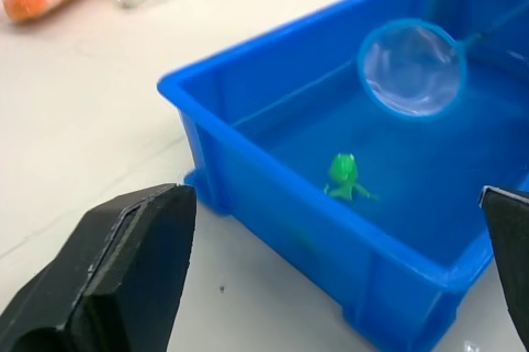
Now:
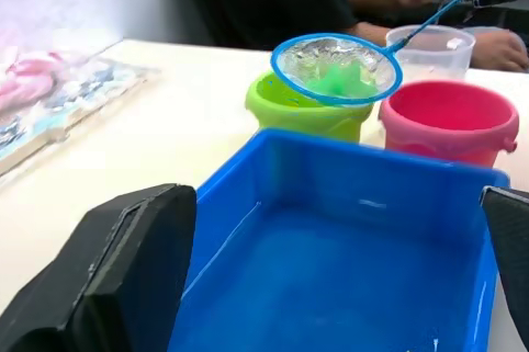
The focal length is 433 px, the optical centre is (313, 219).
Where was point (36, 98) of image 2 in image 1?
out of view
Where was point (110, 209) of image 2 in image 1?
on the gripper
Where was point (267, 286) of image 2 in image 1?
hidden
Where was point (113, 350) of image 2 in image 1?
on the gripper
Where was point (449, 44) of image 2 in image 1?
out of view
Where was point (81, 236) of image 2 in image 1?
on the gripper
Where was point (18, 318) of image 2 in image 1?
on the gripper
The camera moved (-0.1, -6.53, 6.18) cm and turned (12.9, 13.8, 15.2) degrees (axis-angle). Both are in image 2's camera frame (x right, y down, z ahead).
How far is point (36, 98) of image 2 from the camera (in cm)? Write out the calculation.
Same point in image 1: out of view, so can't triangulate
Estimated depth: about 55.2 cm
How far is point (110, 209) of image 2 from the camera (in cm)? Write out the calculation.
Same point in image 1: it moves with the camera, so can't triangulate
Estimated depth: about 7.1 cm
